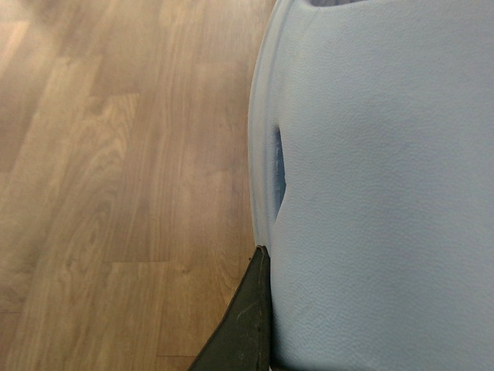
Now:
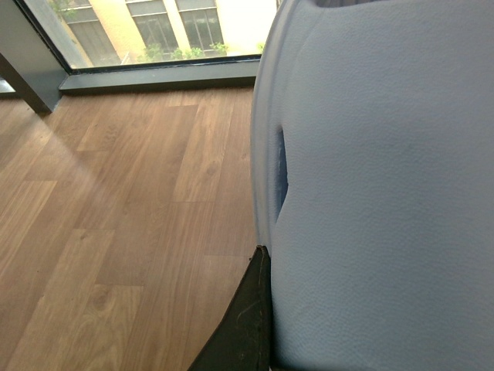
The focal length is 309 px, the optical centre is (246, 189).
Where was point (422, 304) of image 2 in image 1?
moved
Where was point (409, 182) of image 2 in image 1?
moved
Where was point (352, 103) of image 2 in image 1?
moved
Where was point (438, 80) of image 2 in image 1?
moved
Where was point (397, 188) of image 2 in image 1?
moved
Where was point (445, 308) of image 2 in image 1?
moved
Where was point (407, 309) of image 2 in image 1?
moved
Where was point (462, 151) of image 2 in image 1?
moved
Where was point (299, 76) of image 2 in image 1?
moved
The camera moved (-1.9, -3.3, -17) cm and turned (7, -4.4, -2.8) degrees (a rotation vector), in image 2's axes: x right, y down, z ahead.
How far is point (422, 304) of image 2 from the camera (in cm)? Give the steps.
In image 1: it moved, so can't triangulate
Depth ≈ 6.2 cm
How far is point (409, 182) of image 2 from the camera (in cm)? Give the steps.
In image 1: it moved, so can't triangulate
Depth ≈ 6.4 cm
